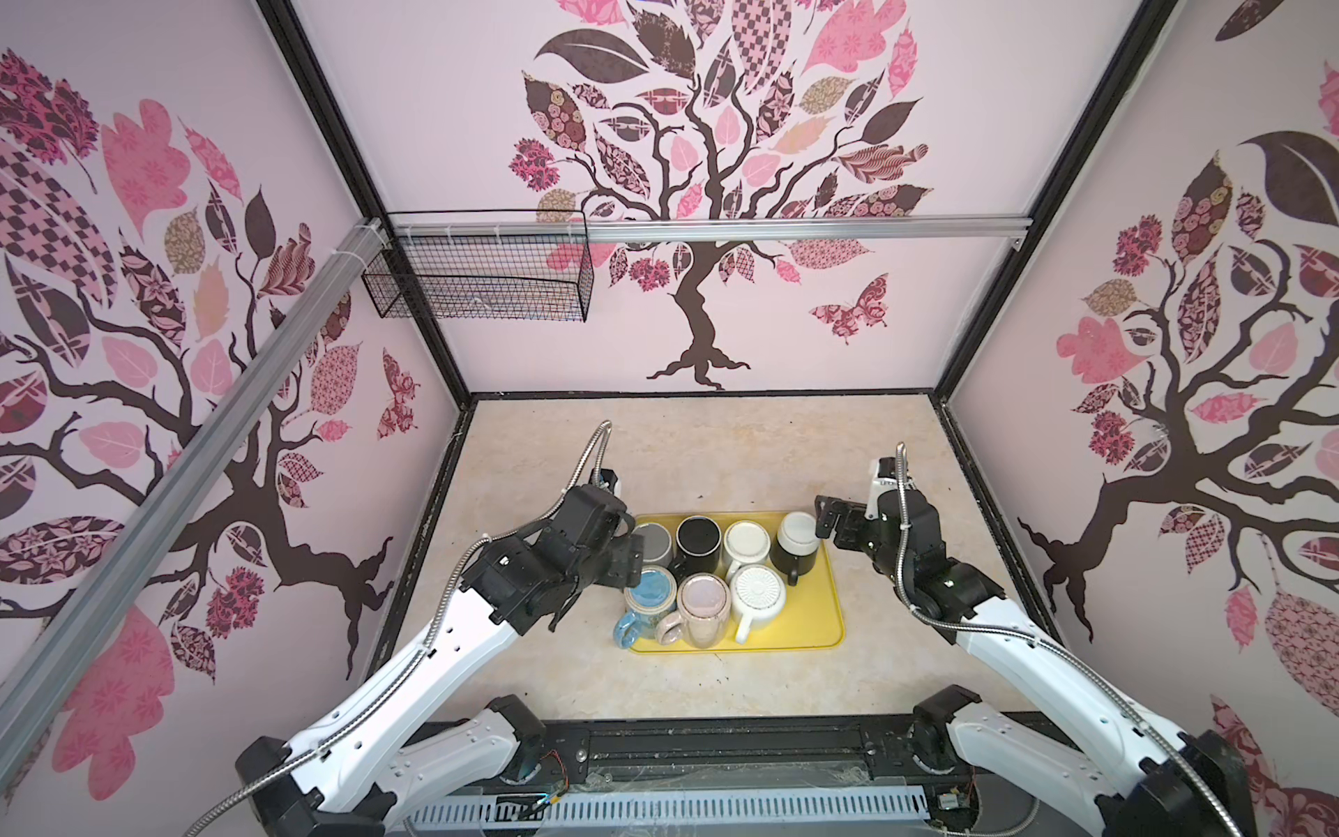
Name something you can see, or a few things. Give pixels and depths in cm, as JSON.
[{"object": "black wire basket", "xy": [429, 263], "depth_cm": 96.6}, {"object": "white slotted cable duct", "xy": [634, 807], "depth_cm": 71.6}]
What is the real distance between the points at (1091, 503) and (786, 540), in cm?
50.4
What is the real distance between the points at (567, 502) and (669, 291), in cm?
67.4
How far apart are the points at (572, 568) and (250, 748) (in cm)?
28.2
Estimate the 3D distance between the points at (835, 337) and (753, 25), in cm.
63.5
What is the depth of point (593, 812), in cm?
71.0
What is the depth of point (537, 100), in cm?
79.2
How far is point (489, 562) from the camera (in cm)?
48.5
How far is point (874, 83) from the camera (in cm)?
78.5
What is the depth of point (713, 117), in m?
0.818
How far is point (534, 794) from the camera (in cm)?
71.9
